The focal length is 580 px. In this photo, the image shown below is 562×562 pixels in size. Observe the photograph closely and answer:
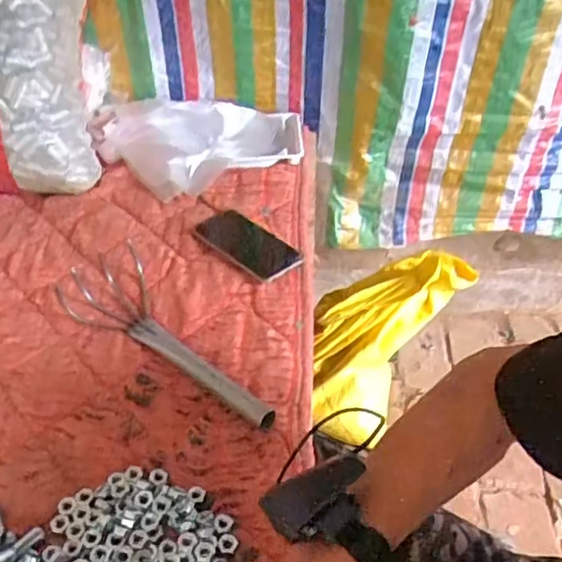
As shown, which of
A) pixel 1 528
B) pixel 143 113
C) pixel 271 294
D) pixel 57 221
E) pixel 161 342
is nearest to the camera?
pixel 1 528

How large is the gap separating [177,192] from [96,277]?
194mm

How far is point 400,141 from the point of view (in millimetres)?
1025

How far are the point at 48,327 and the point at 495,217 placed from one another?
0.821 metres

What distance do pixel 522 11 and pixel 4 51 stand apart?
703 mm

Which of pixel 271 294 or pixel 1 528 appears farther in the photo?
pixel 271 294

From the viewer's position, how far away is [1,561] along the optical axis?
0.453 meters

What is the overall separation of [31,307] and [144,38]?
45.5 centimetres

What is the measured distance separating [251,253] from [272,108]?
349 mm

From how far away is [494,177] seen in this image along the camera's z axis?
1069 mm

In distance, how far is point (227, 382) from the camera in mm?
599

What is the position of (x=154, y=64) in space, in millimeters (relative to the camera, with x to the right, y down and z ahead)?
(-201, -340, 927)

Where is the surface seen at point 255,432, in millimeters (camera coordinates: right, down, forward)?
(-26, 151, 575)

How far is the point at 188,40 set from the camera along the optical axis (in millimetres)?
903

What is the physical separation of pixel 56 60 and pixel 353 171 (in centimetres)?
53.0

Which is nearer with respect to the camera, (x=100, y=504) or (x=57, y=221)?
(x=100, y=504)

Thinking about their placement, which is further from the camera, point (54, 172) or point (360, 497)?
point (54, 172)

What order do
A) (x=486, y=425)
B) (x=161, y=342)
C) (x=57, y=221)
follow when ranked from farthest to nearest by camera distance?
(x=57, y=221), (x=161, y=342), (x=486, y=425)

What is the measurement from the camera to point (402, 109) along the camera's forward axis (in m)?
0.960

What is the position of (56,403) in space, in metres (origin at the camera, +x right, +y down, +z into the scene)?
(-0.236, 0.128, 0.591)

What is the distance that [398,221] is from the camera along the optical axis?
1.115 meters

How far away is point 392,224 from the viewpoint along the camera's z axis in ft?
3.768

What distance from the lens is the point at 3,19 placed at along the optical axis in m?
0.702
